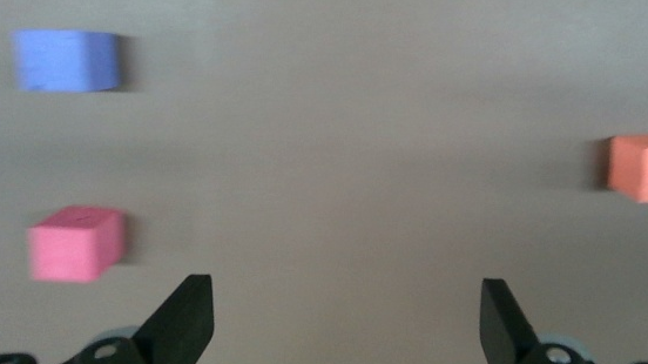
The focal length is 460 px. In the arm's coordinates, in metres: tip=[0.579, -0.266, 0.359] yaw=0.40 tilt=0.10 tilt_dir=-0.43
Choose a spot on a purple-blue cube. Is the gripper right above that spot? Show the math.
Purple-blue cube: at (67, 61)
Going straight down, the gripper lands at: (346, 136)
Error right in the picture ≈ -0.265 m
Error up in the picture ≈ 0.092 m
Picture right, in the arm's axes = (cos(yaw), sin(yaw)) = (cos(0.40), sin(0.40)) = (0.921, 0.389)
Picture up, in the arm's axes = (-sin(yaw), cos(yaw)) = (-0.389, 0.921)
Move = error right * picture right + error up * picture up = -0.265 * (0.921, 0.389) + 0.092 * (-0.389, 0.921) = (-0.280, -0.018) m
Target = tip + move = (0.579, -0.266) + (-0.280, -0.018) = (0.299, -0.284) m
Distance to move = sqrt((-0.280)^2 + (-0.018)^2) = 0.281 m
Lined up (within 0.02 m)? 0.281 >= 0.02, so no
